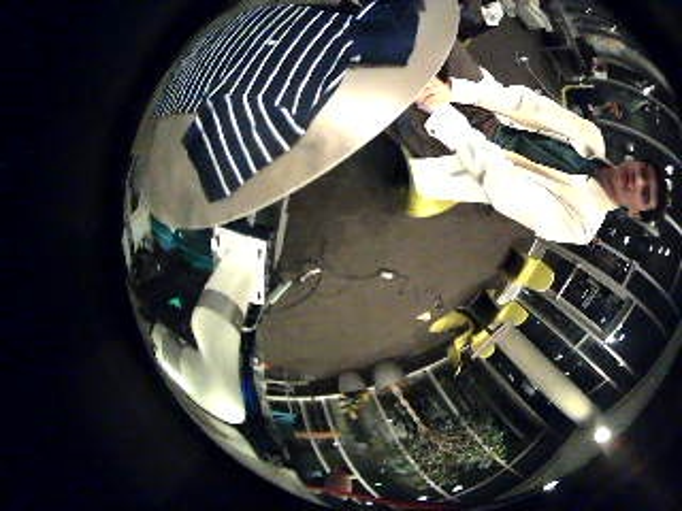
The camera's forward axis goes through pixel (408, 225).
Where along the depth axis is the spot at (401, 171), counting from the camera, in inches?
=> Looks like 41.2 in.
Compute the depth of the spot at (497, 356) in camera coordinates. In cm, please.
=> Somewhere near 287.3 cm.
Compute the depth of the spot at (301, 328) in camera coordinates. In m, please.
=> Maybe 1.212 m.
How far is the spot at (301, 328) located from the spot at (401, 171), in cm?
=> I'd say 173.2 cm.
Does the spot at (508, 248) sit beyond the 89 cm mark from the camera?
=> Yes
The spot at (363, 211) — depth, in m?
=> About 1.048 m from the camera.
